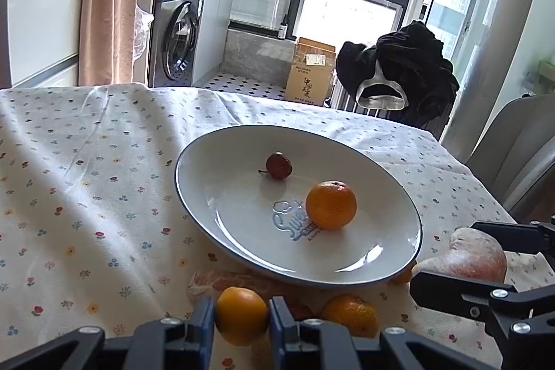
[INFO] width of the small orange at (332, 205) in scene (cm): 4.4
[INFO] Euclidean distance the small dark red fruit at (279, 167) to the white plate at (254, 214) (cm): 6.2
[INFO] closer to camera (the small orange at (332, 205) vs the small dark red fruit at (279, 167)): small orange
